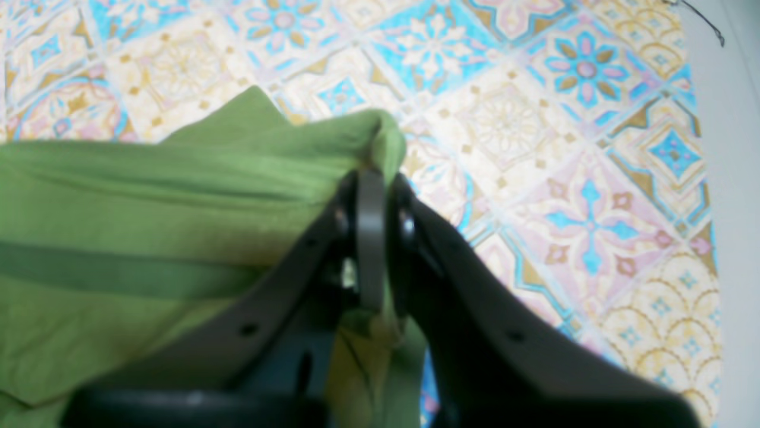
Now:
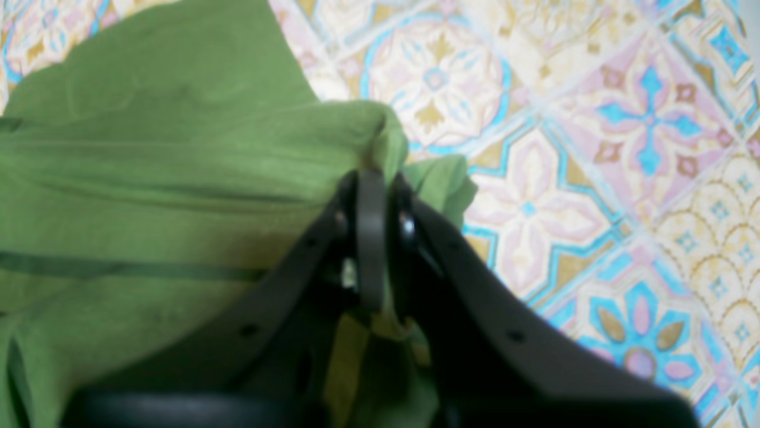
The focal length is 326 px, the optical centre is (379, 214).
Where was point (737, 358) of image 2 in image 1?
out of view
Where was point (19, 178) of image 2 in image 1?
[43, 284]
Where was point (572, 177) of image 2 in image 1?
[527, 277]
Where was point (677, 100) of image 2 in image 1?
[613, 207]
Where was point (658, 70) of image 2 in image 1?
[595, 182]
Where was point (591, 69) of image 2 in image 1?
[539, 181]
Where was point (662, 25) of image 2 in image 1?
[600, 141]
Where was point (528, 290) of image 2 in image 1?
hidden
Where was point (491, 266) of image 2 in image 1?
hidden
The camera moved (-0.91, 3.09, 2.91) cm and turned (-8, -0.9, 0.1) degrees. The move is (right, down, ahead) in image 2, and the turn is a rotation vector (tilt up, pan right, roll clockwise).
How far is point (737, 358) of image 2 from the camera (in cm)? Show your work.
In image 1: out of view, so can't triangulate
Depth by eye ≈ 16.0 cm
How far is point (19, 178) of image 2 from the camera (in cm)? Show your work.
In image 1: (43, 284)
Lens distortion: too large to triangulate
Depth by eye ≈ 15.0 cm
